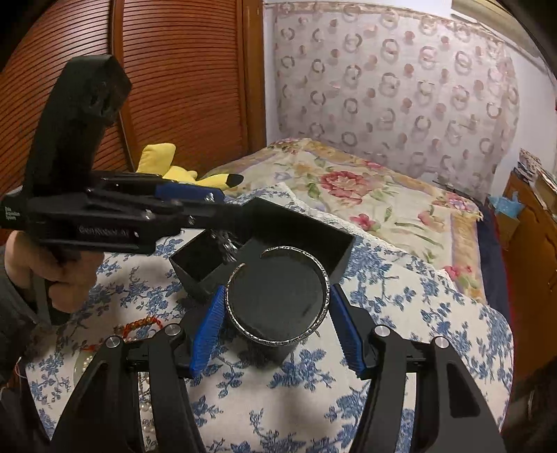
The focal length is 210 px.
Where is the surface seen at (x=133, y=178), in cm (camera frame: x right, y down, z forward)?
(-11.6, -4.6, 14.0)

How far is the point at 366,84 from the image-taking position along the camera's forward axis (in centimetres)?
135.0

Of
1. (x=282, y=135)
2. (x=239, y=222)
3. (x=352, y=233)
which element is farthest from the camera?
(x=282, y=135)

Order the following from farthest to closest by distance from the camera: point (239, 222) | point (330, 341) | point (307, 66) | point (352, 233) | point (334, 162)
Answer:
point (307, 66) → point (334, 162) → point (352, 233) → point (330, 341) → point (239, 222)

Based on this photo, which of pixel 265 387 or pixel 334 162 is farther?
pixel 334 162

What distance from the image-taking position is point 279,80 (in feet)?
5.68

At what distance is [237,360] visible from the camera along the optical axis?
0.16 meters

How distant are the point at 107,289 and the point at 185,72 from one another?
3.119ft

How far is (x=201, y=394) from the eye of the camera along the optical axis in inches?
5.31

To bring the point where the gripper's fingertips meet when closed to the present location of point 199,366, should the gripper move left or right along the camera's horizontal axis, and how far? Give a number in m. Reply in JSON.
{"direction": "left", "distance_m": 0.031}

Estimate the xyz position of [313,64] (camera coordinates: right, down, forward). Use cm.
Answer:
(32.5, -153.5, 146.3)

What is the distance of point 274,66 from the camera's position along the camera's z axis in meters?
1.65

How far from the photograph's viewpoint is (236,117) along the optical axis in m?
1.09

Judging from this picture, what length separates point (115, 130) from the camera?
0.59m

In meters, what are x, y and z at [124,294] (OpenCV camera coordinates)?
(-0.188, 0.073, 0.206)

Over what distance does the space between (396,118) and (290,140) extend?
992 millimetres

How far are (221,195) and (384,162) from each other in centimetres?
192.3

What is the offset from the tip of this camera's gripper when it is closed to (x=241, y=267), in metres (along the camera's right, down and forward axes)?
(-0.023, -0.017, 0.000)

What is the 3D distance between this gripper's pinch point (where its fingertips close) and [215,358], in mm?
98

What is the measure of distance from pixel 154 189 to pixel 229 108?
43.10 inches

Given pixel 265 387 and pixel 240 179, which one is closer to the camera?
pixel 265 387

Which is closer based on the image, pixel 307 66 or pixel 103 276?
pixel 103 276

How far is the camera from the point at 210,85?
33.09 inches

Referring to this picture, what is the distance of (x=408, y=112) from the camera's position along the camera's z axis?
129.9cm

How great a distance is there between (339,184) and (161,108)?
87.6 centimetres

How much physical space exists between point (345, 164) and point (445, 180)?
1.13m

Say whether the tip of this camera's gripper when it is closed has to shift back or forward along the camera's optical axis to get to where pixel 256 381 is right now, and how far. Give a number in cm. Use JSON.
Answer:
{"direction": "forward", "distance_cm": 1.8}
